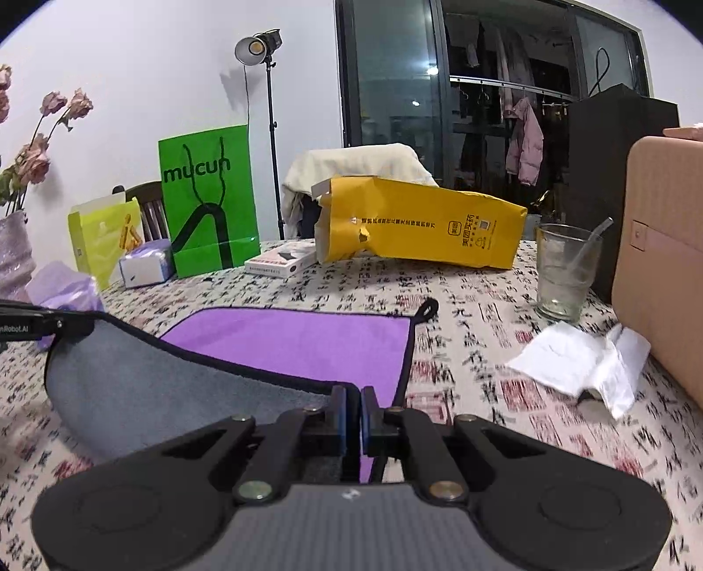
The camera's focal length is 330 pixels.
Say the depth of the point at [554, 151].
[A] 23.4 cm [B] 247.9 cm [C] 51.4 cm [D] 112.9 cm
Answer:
[B] 247.9 cm
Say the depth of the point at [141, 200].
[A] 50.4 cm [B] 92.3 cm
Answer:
[B] 92.3 cm
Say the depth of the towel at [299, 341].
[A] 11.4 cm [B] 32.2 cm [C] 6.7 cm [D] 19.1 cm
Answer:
[B] 32.2 cm
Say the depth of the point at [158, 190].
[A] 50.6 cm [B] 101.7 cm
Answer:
[B] 101.7 cm
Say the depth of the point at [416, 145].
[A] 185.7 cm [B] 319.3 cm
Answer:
[A] 185.7 cm
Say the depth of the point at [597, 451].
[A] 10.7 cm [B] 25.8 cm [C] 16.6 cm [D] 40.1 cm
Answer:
[C] 16.6 cm
